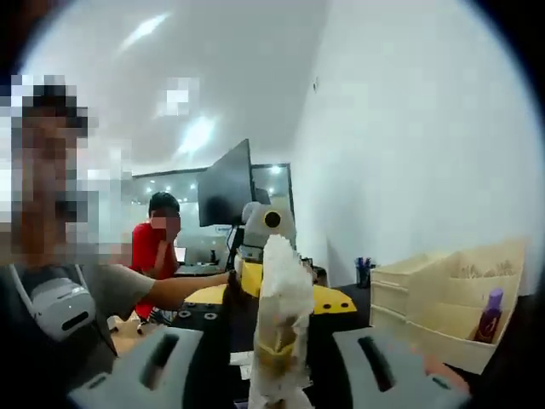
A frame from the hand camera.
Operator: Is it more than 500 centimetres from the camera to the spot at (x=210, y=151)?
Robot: Nope
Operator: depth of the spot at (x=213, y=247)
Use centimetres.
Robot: 245.1
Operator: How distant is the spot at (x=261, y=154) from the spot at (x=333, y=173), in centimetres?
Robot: 169.1
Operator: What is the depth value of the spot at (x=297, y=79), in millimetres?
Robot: 1390
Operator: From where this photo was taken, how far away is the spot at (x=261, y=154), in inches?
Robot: 105.7
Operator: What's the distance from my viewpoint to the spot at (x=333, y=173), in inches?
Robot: 47.0
